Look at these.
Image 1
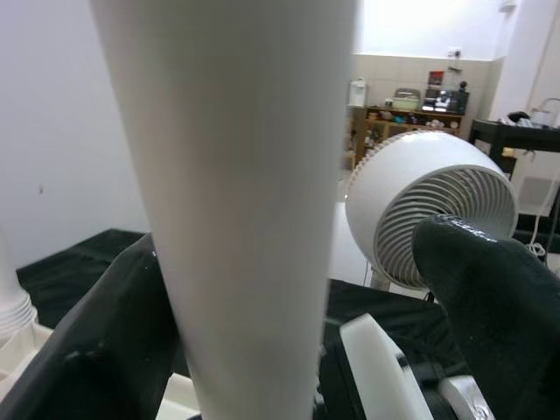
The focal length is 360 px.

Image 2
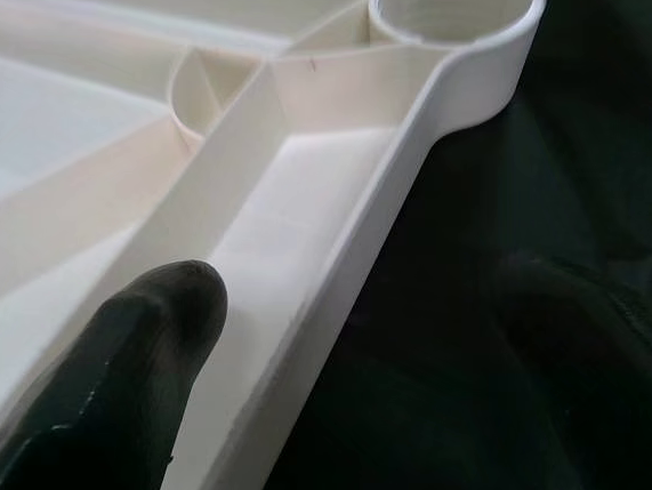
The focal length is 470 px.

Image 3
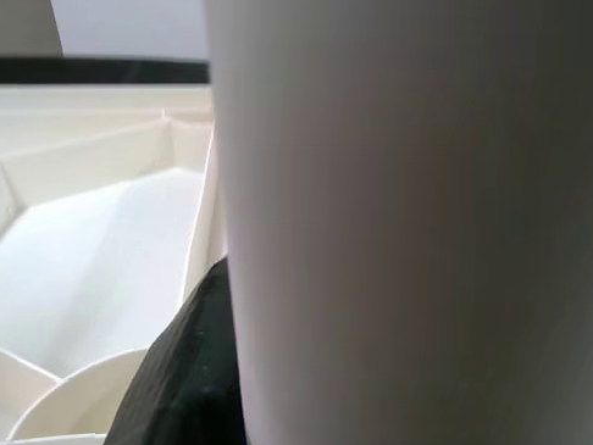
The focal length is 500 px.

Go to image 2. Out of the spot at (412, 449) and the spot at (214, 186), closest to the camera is the spot at (412, 449).
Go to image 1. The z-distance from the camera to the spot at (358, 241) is 67.1 cm.
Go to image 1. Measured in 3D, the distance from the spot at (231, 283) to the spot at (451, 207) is 63.7 cm.
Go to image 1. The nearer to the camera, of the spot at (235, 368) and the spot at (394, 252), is the spot at (235, 368).
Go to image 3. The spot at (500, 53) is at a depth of 4.0 cm.
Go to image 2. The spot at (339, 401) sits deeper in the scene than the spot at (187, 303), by 3.8 cm.
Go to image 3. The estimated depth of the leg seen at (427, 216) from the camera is 4.8 cm.
